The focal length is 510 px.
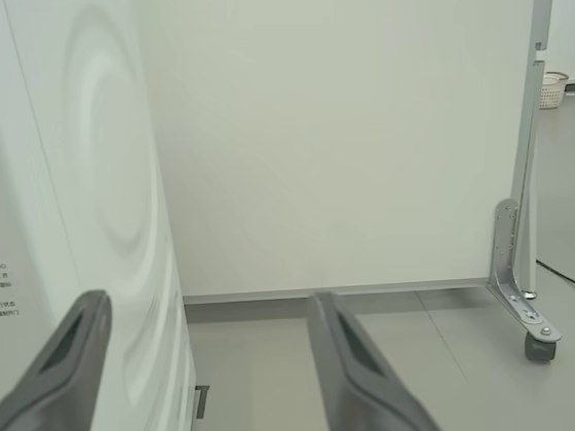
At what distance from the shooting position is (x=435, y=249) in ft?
3.292

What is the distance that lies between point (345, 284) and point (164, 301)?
1.447 feet

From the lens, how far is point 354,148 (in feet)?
3.044

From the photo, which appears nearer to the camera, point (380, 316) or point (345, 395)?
point (345, 395)

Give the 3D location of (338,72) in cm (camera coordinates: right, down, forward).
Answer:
(7.4, -22.5, 88.8)

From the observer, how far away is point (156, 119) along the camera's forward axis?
87.9 cm

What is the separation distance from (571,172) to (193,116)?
1488mm

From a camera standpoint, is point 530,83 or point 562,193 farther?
point 562,193

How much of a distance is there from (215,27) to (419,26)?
31.4cm

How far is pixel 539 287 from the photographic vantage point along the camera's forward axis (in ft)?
3.873

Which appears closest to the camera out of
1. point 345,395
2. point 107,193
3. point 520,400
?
point 345,395

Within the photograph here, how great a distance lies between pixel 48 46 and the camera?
13.52 inches

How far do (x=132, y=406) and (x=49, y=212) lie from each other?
222 mm

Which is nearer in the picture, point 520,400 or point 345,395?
point 345,395

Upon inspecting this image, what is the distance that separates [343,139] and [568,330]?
21.73 inches

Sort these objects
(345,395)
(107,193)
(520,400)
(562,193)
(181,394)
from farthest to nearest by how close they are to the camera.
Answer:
1. (562,193)
2. (520,400)
3. (181,394)
4. (107,193)
5. (345,395)

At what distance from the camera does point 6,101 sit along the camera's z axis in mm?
275

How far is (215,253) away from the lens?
3.177ft

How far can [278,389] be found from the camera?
87.7 centimetres

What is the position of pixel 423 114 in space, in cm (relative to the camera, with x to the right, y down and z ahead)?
(21.5, -16.0, 92.1)

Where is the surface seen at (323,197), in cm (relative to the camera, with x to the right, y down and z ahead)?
(6.1, -3.0, 95.1)

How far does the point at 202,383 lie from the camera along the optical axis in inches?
35.43

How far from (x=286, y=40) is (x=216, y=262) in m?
0.398
